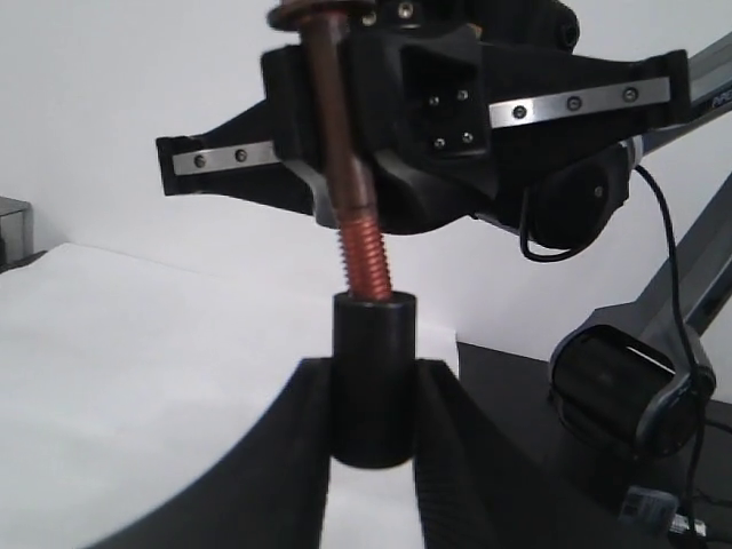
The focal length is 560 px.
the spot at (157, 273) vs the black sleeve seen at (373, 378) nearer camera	the black sleeve seen at (373, 378)
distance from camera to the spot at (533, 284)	0.746 metres
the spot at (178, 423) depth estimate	0.519 metres
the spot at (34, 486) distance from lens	0.430 metres
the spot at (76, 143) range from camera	0.762 metres
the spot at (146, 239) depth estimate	0.790 metres
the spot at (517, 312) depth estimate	0.761 metres
